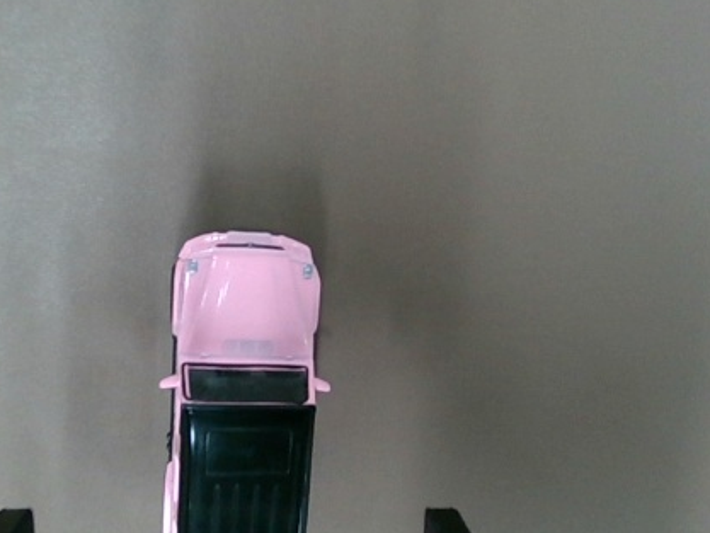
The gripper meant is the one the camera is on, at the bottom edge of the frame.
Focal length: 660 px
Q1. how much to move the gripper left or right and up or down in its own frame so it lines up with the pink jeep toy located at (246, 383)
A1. right 0.2 centimeters, then up 2.1 centimeters

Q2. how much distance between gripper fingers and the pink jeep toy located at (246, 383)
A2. 5.6 centimeters

